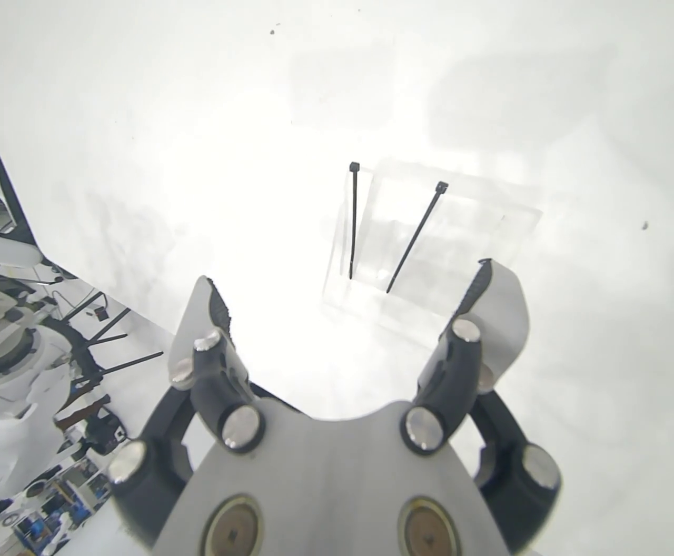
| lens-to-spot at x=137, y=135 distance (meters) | 0.24 |
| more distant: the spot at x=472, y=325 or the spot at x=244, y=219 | spot at x=244, y=219 |
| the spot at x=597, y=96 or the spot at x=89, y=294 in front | spot at x=597, y=96 |
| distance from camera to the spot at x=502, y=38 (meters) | 0.12 |
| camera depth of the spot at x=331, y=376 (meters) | 0.25 |
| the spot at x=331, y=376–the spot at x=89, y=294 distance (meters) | 3.14 |
